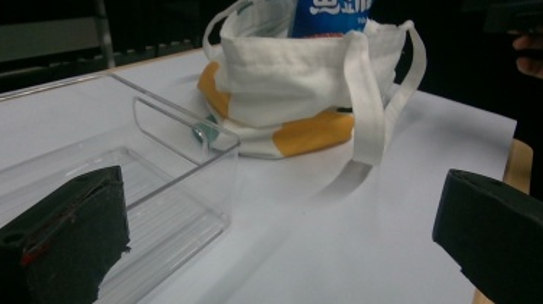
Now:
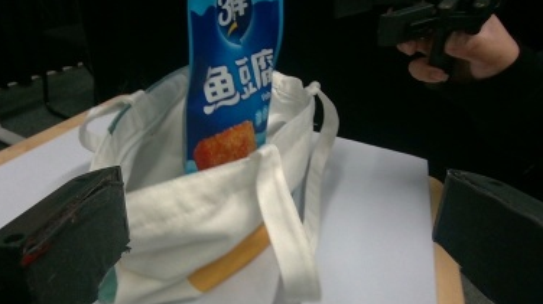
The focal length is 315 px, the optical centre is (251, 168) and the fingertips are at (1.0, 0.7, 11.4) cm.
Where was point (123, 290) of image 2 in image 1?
[225, 129]
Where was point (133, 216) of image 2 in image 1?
[249, 56]
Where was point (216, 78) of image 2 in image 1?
out of view
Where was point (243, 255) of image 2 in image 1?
[320, 137]
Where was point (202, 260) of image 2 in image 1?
[291, 115]
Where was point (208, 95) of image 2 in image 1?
out of view
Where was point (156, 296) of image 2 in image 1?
[247, 144]
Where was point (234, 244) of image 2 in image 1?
[318, 110]
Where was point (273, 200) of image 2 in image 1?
[357, 71]
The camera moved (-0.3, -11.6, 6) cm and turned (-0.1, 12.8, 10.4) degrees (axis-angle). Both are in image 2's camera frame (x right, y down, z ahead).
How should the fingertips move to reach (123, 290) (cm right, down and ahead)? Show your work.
Same point in image 1: (225, 129)
Lens distortion: small
With the camera's turn undone = (225, 129) rotated by (0.1, -12.8, -10.4) degrees = (145, 139)
Shift in y = 139 - 290 = -151 px
Pixels from centre = 139 - 168 = -29 px
Depth = (focal length * move down - pixels from centre * move ahead) / shift = (315 * (-11.6) - (-29) * 6) / (-151) = (-3654 - (-174)) / (-151) = -3480 / (-151) = 23.0 cm
Right of the camera = (x - centre x) * depth / focal length = (123 - 251) * 23.0 / 315 = -9.3 cm
Down from the camera = (y - centre y) * depth / focal length = (290 - 168) * 23.0 / 315 = 8.9 cm
From the fingertips = (right, down, depth) - fingertips = (-9.3, 8.9, 23.0) - (1.0, 0.7, 11.4) = (-10.3, 8.2, 11.6) cm
Between the fingers? no
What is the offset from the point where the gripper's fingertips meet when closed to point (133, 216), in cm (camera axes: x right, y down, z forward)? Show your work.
Same point in image 1: (249, 56)
Lens distortion: small
With the camera's turn undone = (249, 56) rotated by (0.1, -12.8, -10.4) degrees = (156, 60)
Shift in y = 60 - 216 = -156 px
Pixels from centre = 60 - 168 = -108 px
Depth = (focal length * move down - pixels from centre * move ahead) / shift = (315 * (-11.6) - (-108) * 6) / (-156) = (-3654 - (-648)) / (-156) = -3006 / (-156) = 19.3 cm
Right of the camera = (x - centre x) * depth / focal length = (133 - 251) * 19.3 / 315 = -7.2 cm
Down from the camera = (y - centre y) * depth / focal length = (216 - 168) * 19.3 / 315 = 2.9 cm
From the fingertips = (right, down, depth) - fingertips = (-7.2, 2.9, 19.3) - (1.0, 0.7, 11.4) = (-8.2, 2.2, 7.9) cm
Between the fingers? no
